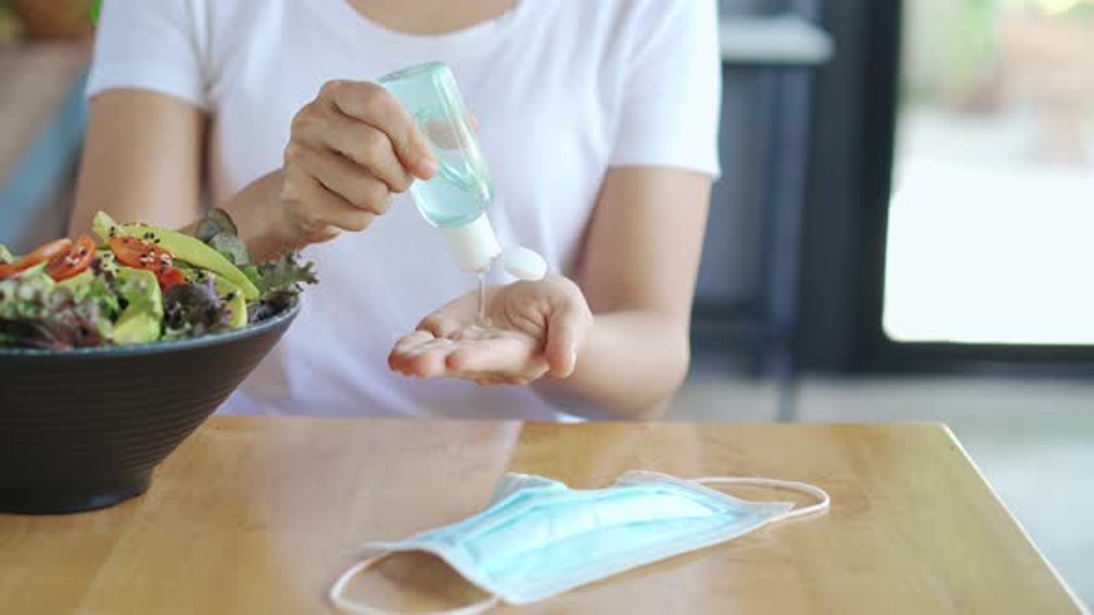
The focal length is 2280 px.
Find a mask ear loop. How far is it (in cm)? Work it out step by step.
Location: (777, 484)
Edge pixels: (694, 478), (831, 502)
Span in the image = √((831 - 694)² + (502 - 478)²) = 139 px
Real span ≈ 6.4 cm
Depth = focal length × real span / span in the image = 2280 × 6.4 / 139 = 105.0 cm
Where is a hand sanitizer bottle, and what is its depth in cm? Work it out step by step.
Location: (457, 173)
Edge pixels: (412, 67), (516, 276)
Span in the image = √((516 - 412)² + (276 - 67)²) = 233 px
Real span ≈ 11.6 cm
Depth = focal length × real span / span in the image = 2280 × 11.6 / 233 = 113.5 cm
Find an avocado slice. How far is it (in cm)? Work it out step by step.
Location: (178, 249)
Edge pixels: (95, 215), (256, 288)
Span in the image = √((256 - 95)² + (288 - 215)²) = 177 px
Real span ≈ 8.3 cm
Depth = focal length × real span / span in the image = 2280 × 8.3 / 177 = 106.9 cm
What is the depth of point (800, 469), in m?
1.102
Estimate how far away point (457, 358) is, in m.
1.078
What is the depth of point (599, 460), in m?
1.105
